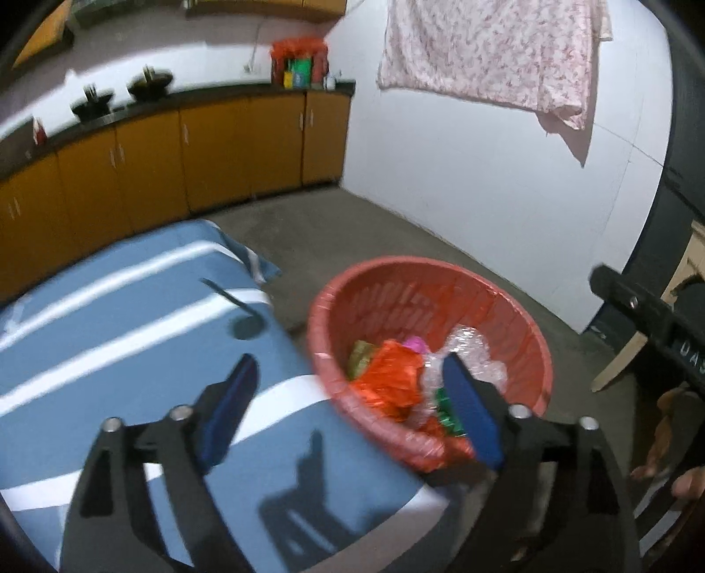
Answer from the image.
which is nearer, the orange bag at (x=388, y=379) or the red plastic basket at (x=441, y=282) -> orange bag
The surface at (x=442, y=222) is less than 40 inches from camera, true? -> no
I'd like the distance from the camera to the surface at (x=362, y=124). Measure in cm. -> 161.8
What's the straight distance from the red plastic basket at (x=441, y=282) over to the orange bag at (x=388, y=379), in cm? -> 20.1
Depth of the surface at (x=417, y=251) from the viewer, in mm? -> 1397
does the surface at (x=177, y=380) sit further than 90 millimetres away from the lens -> yes
